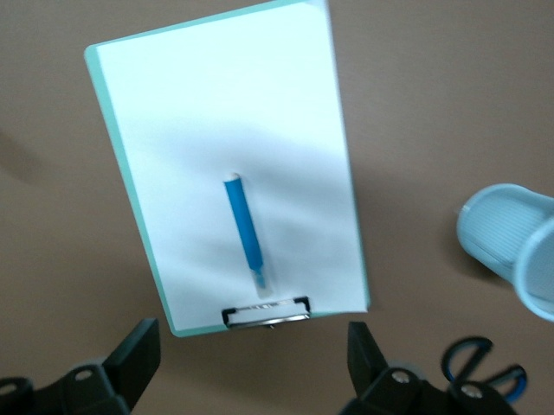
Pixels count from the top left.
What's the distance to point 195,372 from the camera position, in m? roughly 0.388 m
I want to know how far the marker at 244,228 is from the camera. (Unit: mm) roughly 328 mm
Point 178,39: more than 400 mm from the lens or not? no
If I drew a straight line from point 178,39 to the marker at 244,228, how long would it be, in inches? roughly 7.2 in
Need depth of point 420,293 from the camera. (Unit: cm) roughly 35.1 cm
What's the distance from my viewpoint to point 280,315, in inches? roughly 14.1 in
